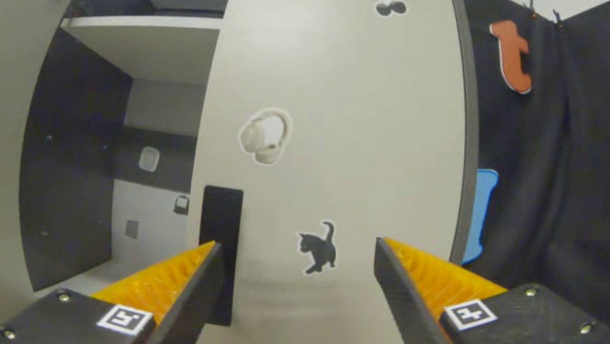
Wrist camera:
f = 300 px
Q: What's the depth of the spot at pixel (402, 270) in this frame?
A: About 122 millimeters.
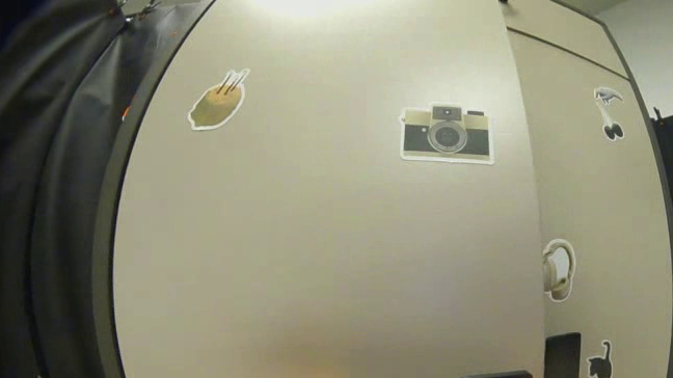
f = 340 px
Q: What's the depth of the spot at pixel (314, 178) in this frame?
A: About 147 millimeters.
